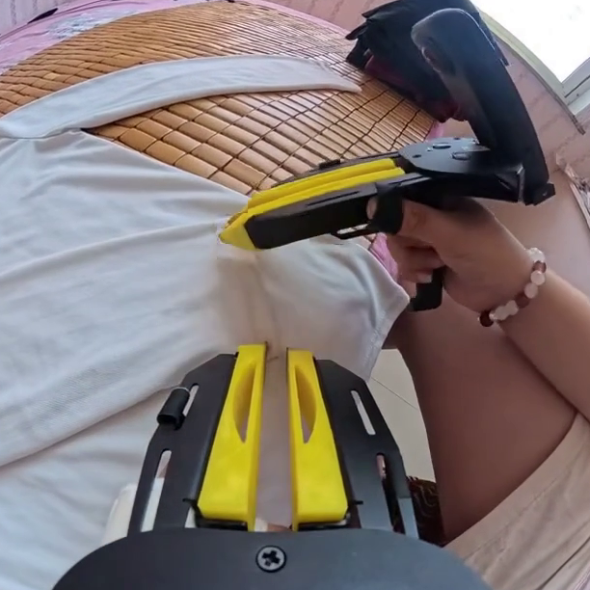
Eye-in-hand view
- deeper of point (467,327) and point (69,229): point (467,327)
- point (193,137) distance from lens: 22.7 cm
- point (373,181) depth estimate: 12.5 cm
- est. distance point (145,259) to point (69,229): 6.7 cm
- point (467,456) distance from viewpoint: 16.7 cm
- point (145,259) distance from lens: 15.9 cm
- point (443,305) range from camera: 22.5 cm
